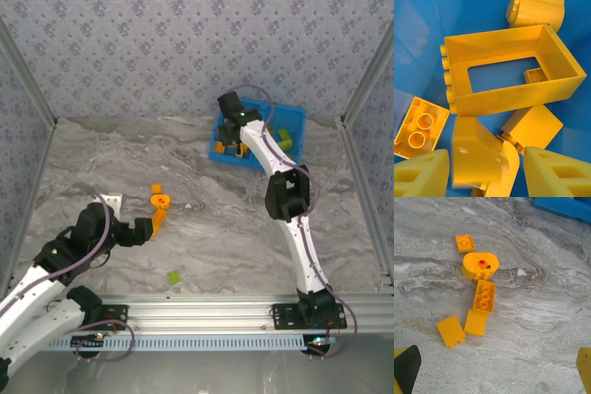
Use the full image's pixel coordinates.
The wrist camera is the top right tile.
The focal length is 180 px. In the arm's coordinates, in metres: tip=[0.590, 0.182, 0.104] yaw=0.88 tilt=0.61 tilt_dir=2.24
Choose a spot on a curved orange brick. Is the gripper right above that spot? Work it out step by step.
Curved orange brick: at (479, 159)
Going straight down, the gripper lands at: (485, 155)
Offset right in the image ≈ -0.004 m
Offset up in the image ≈ -0.002 m
Image right, in the arm's axes = (cos(yaw), sin(yaw)) = (cos(0.88), sin(0.88)) = (0.637, 0.771)
Image up, in the arm's axes = (-sin(yaw), cos(yaw)) = (-0.771, 0.637)
Move = offset right * image right + offset up * image up = -0.004 * (0.637, 0.771) + (-0.002) * (-0.771, 0.637) = (-0.001, -0.004) m
New position = tip + move = (0.590, 0.182) + (-0.001, -0.004) = (0.589, 0.178) m
Distance to move = sqrt((-0.001)^2 + (-0.004)^2) = 0.004 m
Lined up (within 0.02 m)? 0.004 < 0.02, so yes
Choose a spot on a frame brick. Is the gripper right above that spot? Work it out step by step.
Frame brick: at (512, 71)
Going straight down, the gripper lands at: (485, 155)
Offset right in the image ≈ 0.040 m
Offset up in the image ≈ 0.066 m
Image right, in the arm's axes = (cos(yaw), sin(yaw)) = (cos(0.88), sin(0.88)) = (0.637, 0.771)
Image up, in the arm's axes = (-sin(yaw), cos(yaw)) = (-0.771, 0.637)
Move = offset right * image right + offset up * image up = 0.040 * (0.637, 0.771) + 0.066 * (-0.771, 0.637) = (-0.025, 0.073) m
New position = tip + move = (0.590, 0.182) + (-0.025, 0.073) = (0.565, 0.255) m
Distance to move = sqrt((-0.025)^2 + 0.073^2) = 0.077 m
Lined up (within 0.02 m)? 0.077 >= 0.02, so no
